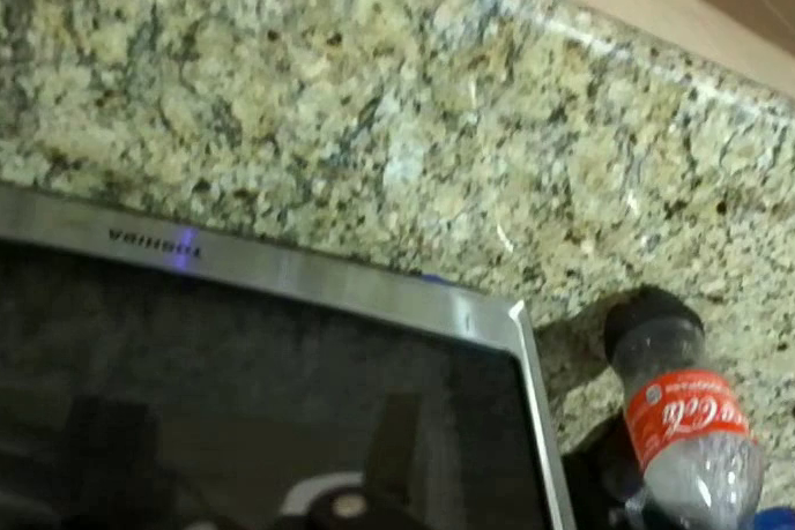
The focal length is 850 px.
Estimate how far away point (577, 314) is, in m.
0.619
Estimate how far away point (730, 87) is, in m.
0.516
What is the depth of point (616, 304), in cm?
61.5
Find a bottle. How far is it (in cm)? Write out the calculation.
Location: (698, 453)
Endpoints: (640, 466), (745, 418)
Size in pixels = sqrt((745 - 640)^2 + (466 - 418)^2) = 115 px
Actual size: about 7.0 cm
Depth = focal length * actual size / size in pixels = 850 * 7.0 / 115 = 51.7 cm
